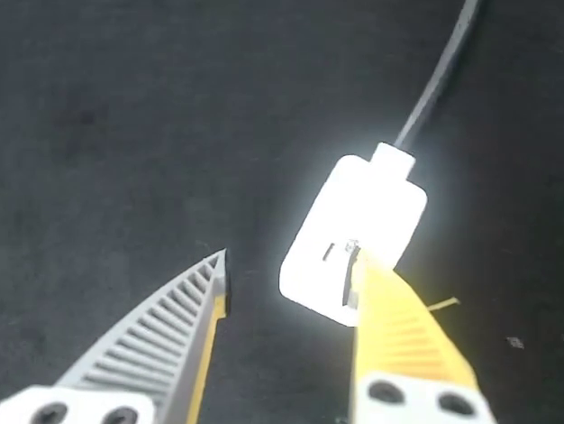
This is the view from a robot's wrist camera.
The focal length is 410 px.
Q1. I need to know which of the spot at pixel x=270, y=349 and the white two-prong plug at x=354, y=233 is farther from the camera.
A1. the spot at pixel x=270, y=349

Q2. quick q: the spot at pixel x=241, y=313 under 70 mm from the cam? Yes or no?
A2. no

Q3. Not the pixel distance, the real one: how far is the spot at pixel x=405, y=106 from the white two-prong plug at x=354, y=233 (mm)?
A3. approximately 43 mm

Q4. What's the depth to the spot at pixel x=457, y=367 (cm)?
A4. approximately 8.2 cm

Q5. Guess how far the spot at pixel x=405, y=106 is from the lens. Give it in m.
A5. approximately 0.128 m

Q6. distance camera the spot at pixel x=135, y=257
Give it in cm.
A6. approximately 14.0 cm

